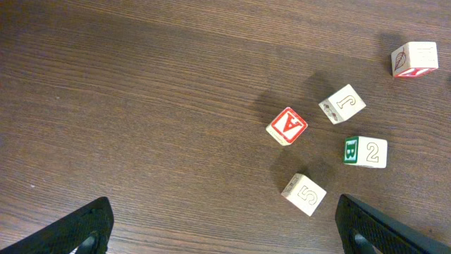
If the faintly marked block near 343,104 were stacked directly on top of the cube near 414,57, which way would the faintly marked block near 343,104 have to shift sideways in the image: right or left? right
If the pale block near 287,126 had been mistakenly moved to exactly where the cube near 414,57 is, which way would it need to go back in the image, right or left? left
